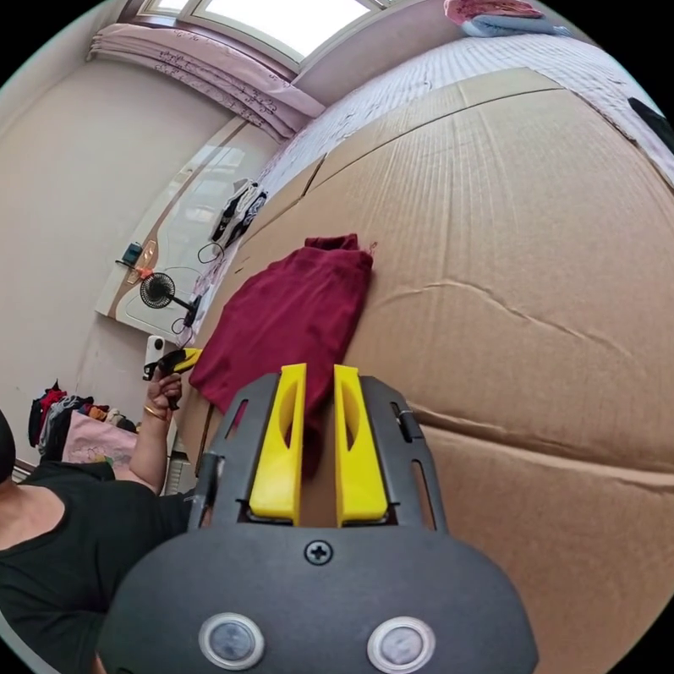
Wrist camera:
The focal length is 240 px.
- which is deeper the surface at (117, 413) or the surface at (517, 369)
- The surface at (117, 413).
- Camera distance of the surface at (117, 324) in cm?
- 166 cm.
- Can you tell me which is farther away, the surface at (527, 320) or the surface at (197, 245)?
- The surface at (197, 245).
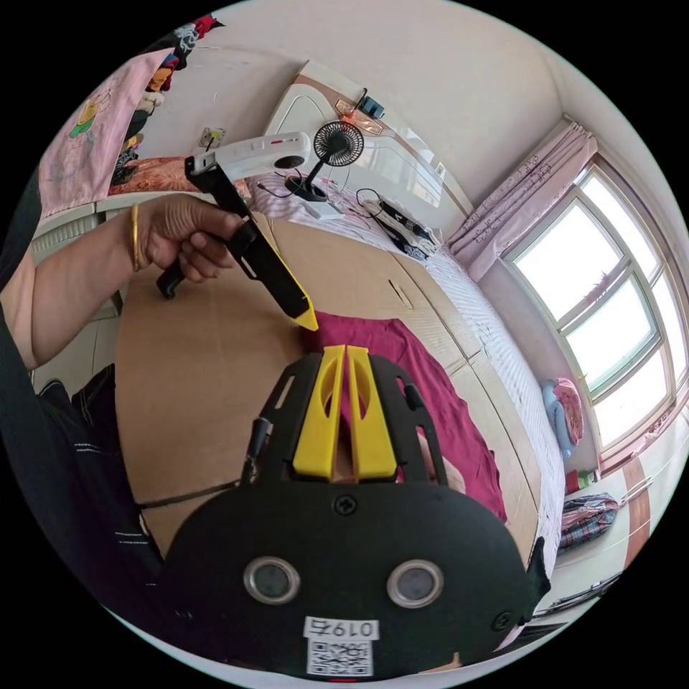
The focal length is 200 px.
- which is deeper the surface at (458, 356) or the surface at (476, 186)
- The surface at (476, 186).
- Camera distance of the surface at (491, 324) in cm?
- 190 cm.
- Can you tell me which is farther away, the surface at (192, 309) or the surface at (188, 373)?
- The surface at (192, 309).
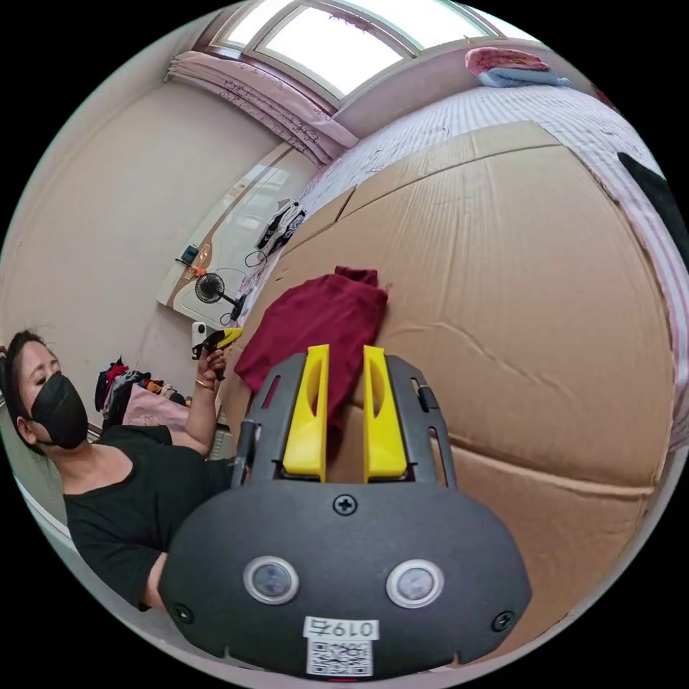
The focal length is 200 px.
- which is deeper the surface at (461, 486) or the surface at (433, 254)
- The surface at (433, 254).
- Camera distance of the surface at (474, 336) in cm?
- 23 cm.
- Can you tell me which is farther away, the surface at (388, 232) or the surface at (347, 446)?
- The surface at (388, 232).
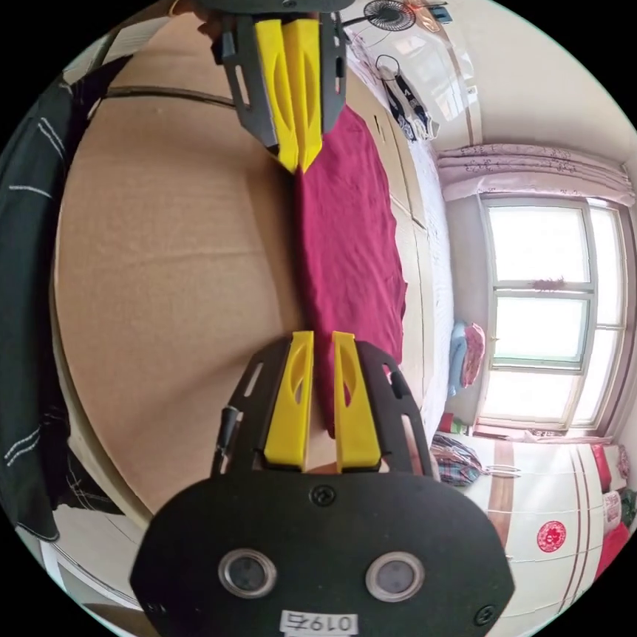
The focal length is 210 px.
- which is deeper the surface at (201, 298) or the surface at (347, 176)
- The surface at (347, 176).
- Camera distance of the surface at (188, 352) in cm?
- 17 cm.
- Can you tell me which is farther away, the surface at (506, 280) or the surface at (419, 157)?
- The surface at (506, 280).
